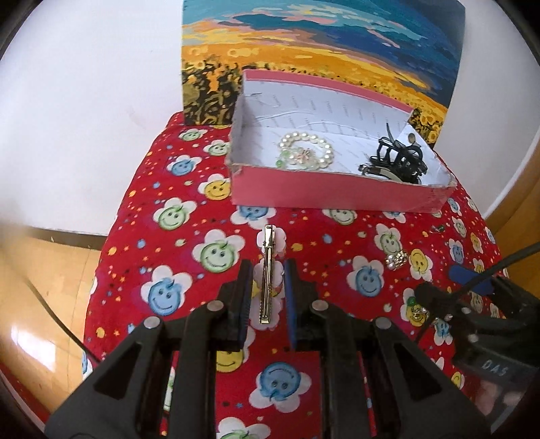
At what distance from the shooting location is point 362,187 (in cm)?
16.8

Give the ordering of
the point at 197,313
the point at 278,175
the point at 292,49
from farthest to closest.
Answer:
the point at 292,49 > the point at 278,175 > the point at 197,313

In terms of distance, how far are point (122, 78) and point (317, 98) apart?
342 mm

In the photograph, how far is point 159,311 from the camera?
0.12 m

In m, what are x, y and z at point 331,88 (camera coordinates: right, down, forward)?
(0.090, -0.176, 0.239)

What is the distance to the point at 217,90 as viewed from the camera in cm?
25.1

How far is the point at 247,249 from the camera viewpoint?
162 mm

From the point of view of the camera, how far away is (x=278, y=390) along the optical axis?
0.10 metres

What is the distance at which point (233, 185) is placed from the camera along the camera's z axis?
0.552 feet

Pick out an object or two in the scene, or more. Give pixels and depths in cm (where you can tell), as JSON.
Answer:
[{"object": "pearl bracelet", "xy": [305, 150]}, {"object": "pink cardboard box", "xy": [338, 194], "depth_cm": 17.7}, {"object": "red smiley-flower cloth", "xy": [189, 257], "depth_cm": 15.2}]

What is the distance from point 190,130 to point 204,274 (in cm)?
22.5

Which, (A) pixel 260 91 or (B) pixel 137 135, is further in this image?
(B) pixel 137 135

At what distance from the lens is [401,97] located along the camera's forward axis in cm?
25.5

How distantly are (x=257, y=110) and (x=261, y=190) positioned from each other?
0.16 meters

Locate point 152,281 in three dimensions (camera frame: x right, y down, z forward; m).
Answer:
(-0.087, 0.050, 0.135)

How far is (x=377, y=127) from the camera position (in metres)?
0.29

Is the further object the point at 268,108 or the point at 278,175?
the point at 268,108

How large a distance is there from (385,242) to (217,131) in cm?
25.7
